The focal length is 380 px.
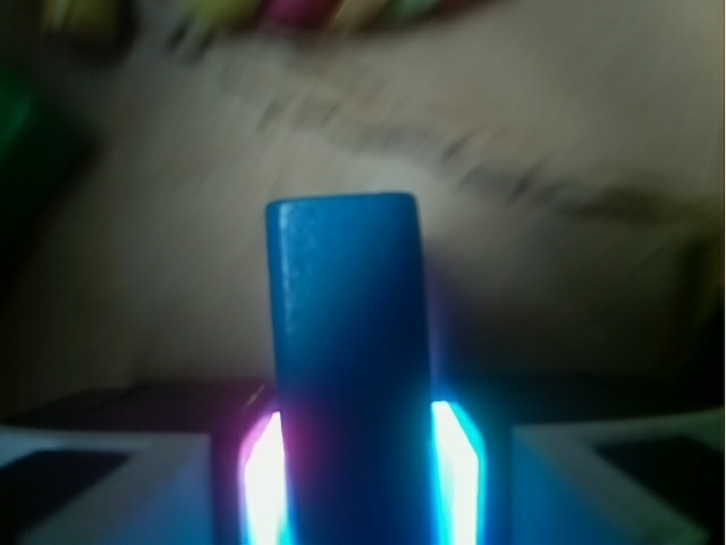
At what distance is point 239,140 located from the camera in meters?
0.083

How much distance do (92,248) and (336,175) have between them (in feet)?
0.194

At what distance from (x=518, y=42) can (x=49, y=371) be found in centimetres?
13.5

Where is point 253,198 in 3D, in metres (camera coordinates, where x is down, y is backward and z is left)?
(-0.018, -0.083, 0.020)

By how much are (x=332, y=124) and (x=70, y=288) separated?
7.2 centimetres

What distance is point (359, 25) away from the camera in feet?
0.269

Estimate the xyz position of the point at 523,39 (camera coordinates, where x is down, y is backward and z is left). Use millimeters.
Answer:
(-54, -81, -41)

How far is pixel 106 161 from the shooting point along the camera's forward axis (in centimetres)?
8.4

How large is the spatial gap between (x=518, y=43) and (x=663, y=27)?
4.1 centimetres

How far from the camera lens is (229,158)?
0.083m

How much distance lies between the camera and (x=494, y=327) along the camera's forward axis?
82mm

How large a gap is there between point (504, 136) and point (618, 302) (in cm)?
4.5

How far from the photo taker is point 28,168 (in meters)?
0.077

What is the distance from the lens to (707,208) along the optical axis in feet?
0.259

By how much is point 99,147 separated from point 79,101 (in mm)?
13

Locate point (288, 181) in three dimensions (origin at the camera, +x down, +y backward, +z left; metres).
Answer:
(-0.021, -0.083, 0.013)

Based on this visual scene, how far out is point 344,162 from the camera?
0.083 m

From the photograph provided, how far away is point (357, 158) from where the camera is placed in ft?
0.271
